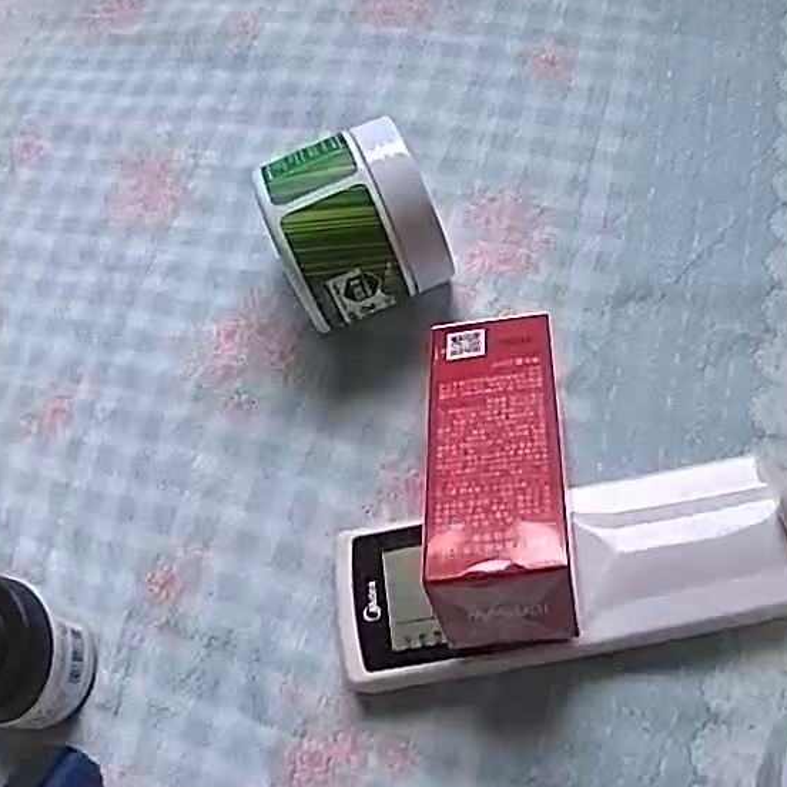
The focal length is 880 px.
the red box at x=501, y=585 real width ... 4.1 centimeters
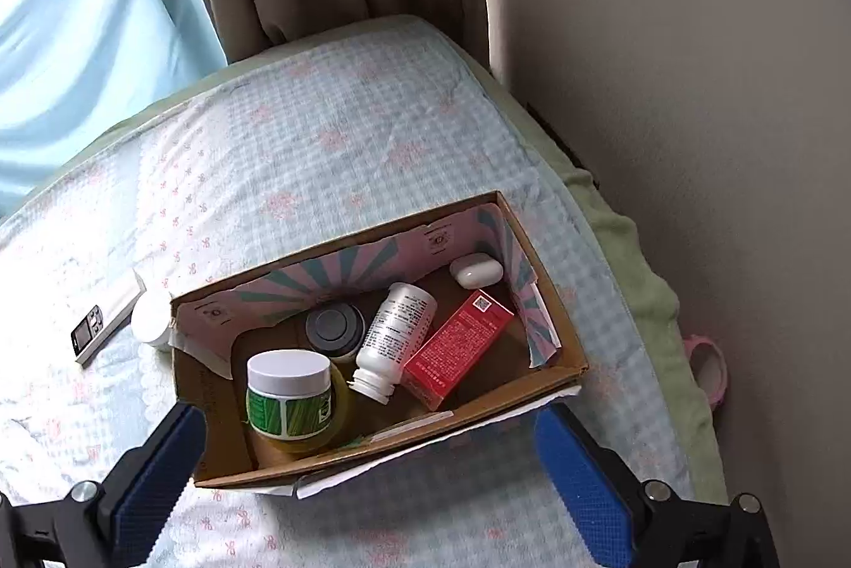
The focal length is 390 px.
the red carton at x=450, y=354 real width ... 4.1 centimeters
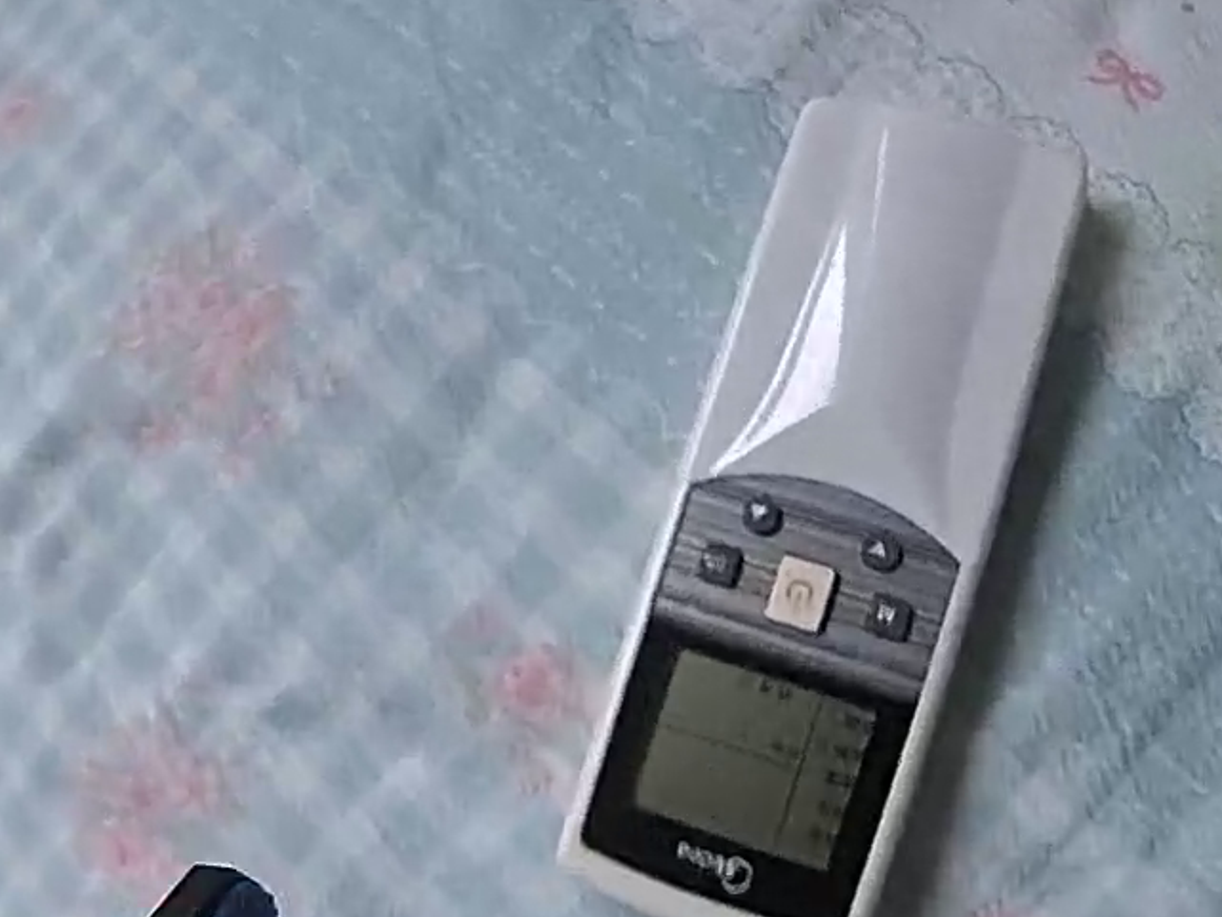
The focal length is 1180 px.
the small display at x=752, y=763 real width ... 3.6 centimeters
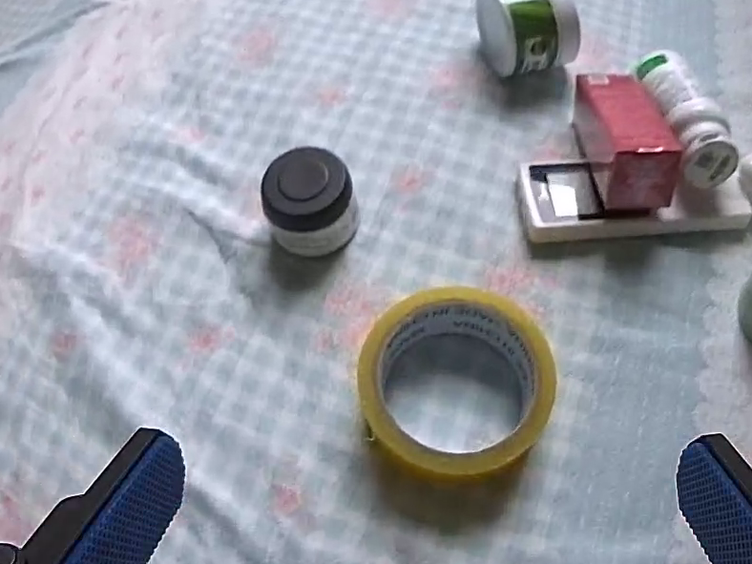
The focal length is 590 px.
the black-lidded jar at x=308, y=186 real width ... 5.1 centimeters
